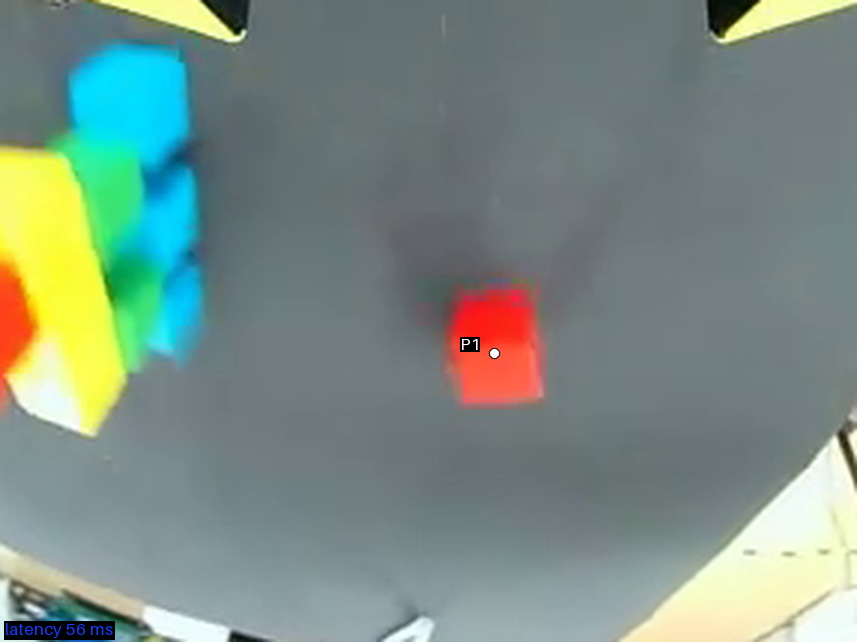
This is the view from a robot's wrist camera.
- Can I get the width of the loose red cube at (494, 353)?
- 3.4 centimetres
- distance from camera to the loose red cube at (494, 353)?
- 22.8 centimetres
